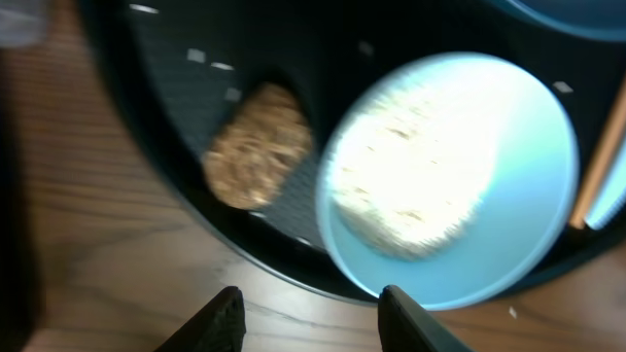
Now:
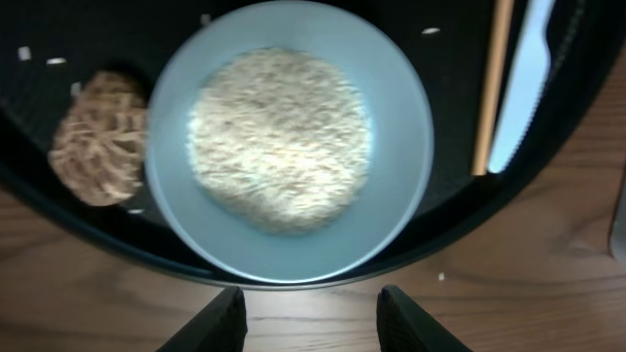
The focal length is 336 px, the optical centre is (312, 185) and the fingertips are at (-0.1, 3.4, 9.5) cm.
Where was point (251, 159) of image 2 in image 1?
[381, 183]
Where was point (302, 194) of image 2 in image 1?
[419, 222]
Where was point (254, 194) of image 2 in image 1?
[375, 215]
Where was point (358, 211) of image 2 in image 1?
[466, 246]
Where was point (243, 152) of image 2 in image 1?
[375, 177]
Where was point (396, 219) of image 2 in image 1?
[509, 265]
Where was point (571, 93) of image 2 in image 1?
out of view
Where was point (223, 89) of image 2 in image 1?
[376, 116]
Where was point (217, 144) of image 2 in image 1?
[356, 166]
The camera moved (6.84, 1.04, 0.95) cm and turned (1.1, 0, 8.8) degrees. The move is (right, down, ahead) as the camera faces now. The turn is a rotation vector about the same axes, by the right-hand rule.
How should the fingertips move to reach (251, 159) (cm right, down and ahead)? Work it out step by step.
In image 1: (381, 183)
Lens distortion: small
Corrected for the turn = (381, 183) rotated by (-1.1, 0, -8.8) degrees = (380, 179)
Disparity in x = 380 - 251 = 129 px
Pixels from centre = 380 - 312 = 68 px
Depth = (focal length × move right - pixels from centre × move ahead) / disparity = (336 × 6.84 - 68 × 0.95) / 129 = (2298.24 - 64.6) / 129 = 2233.64 / 129 = 17.3 cm
Right of the camera = (x - centre x) × depth / focal length = (251 - 312) × 17.3 / 336 = -3.1 cm
Down from the camera = (y - centre y) × depth / focal length = (159 - 185) × 17.3 / 336 = -1.3 cm
Offset = (right, down, depth) - fingertips = (-3.1, -1.3, 17.3) - (-0.1, 3.4, 9.5) = (-3.0, -4.7, 7.8) cm
If I closed now, would that point be between the fingertips? no
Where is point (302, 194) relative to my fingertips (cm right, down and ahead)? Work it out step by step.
In image 1: (419, 222)
Lens distortion: small
Corrected for the turn = (419, 222) rotated by (-1.1, 0, -8.8) degrees = (424, 212)
Disparity in x = 424 - 302 = 122 px
Pixels from centre = 424 - 312 = 112 px
Depth = (focal length × move right - pixels from centre × move ahead) / disparity = (336 × 6.84 - 112 × 0.95) / 122 = (2298.24 - 106.4) / 122 = 2191.84 / 122 = 18.0 cm
Right of the camera = (x - centre x) × depth / focal length = (302 - 312) × 18.0 / 336 = -0.5 cm
Down from the camera = (y - centre y) × depth / focal length = (194 - 185) × 18.0 / 336 = 0.5 cm
Offset = (right, down, depth) - fingertips = (-0.5, 0.5, 18.0) - (-0.1, 3.4, 9.5) = (-0.4, -2.9, 8.5) cm
If I closed now, would that point be between the fingertips? no
